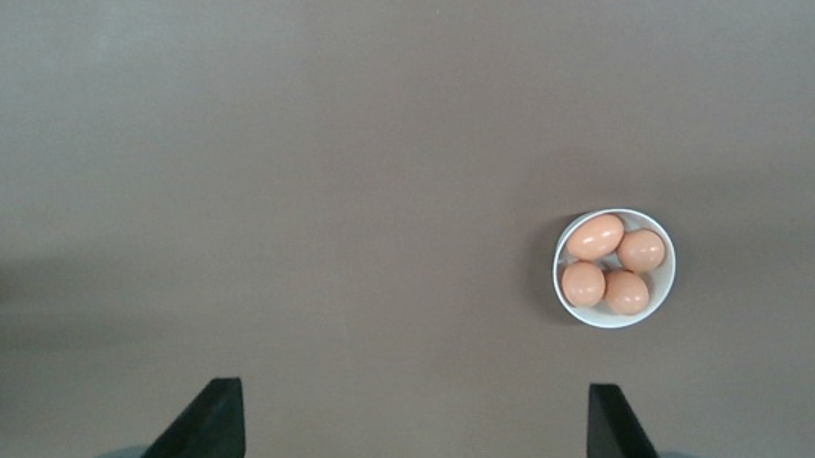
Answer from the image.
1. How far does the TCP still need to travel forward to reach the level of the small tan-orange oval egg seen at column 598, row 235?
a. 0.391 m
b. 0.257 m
a
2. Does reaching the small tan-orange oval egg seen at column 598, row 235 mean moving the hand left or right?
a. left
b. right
b
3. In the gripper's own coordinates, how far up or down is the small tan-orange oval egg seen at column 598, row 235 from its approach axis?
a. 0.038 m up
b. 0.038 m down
b
